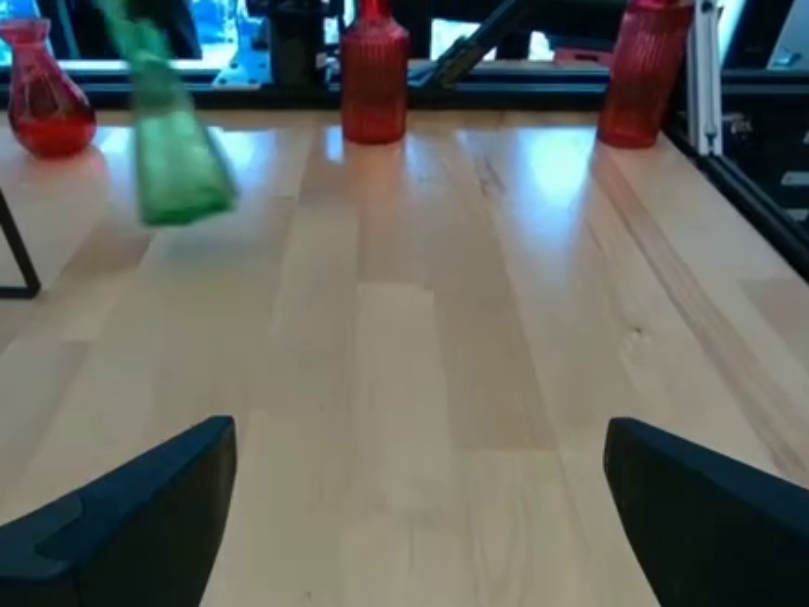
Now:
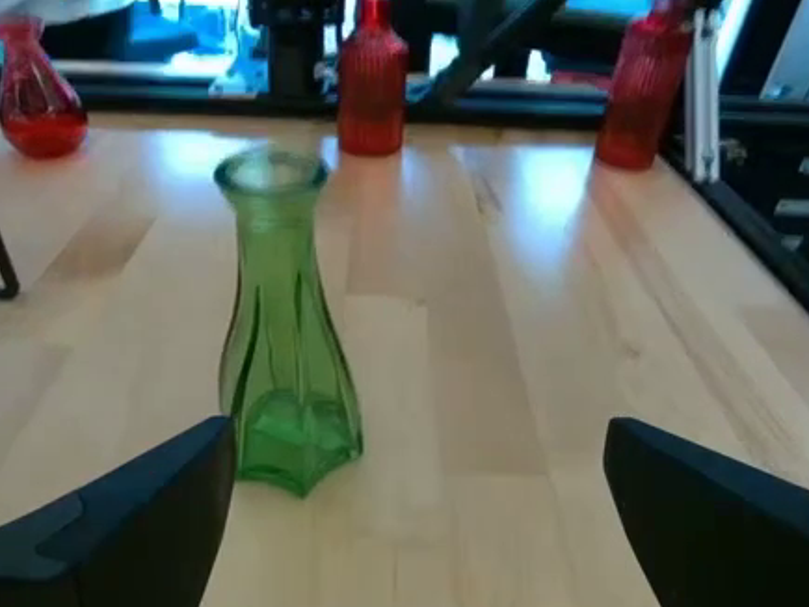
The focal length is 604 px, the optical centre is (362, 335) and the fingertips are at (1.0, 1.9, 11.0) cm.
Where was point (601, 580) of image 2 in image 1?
[608, 548]
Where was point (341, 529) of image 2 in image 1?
[356, 506]
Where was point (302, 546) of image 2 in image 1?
[317, 522]
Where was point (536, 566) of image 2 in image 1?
[545, 536]
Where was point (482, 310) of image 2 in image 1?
[488, 292]
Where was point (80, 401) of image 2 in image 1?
[105, 395]
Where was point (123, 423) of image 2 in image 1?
[147, 416]
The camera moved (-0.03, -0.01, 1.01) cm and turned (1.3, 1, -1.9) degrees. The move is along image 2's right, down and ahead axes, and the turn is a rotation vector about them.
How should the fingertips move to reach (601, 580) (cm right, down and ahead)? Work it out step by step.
Same point in image 1: (608, 548)
Lens distortion: small
Without the rotation = (608, 548) rotated by (-1.3, -1, 1.9) degrees = (590, 570)
Parallax in x = 590 - 601 = -11 px
Pixels from centre = 590 - 362 = 228 px
Depth = (focal length * move right - pixels from centre * move ahead) / parallax = (604 * (-0.03) - 228 * 1.01) / (-11) = (-18.12 - 230.28) / (-11) = -248.4 / (-11) = 22.6 cm
Right of the camera = (x - centre x) * depth / focal length = (601 - 362) * 22.6 / 604 = 8.9 cm
Down from the camera = (y - centre y) * depth / focal length = (580 - 335) * 22.6 / 604 = 9.2 cm
Offset = (right, down, depth) - fingertips = (8.9, 9.2, 22.6) - (1.0, 1.9, 11.0) = (7.9, 7.3, 11.6) cm
Between the fingers? no
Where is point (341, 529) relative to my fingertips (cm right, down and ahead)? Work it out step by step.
Same point in image 1: (356, 506)
Lens distortion: small
Without the rotation = (356, 506) rotated by (-1.3, -1, 1.9) degrees = (339, 521)
Parallax in y = 521 - 529 = -8 px, too small to triangulate
Estimated depth: about 23.4 cm
Right of the camera = (x - centre x) * depth / focal length = (341 - 362) * 23.4 / 604 = -0.8 cm
Down from the camera = (y - centre y) * depth / focal length = (529 - 335) * 23.4 / 604 = 7.5 cm
Offset = (right, down, depth) - fingertips = (-0.8, 7.5, 23.4) - (1.0, 1.9, 11.0) = (-1.8, 5.6, 12.4) cm
Between the fingers? no
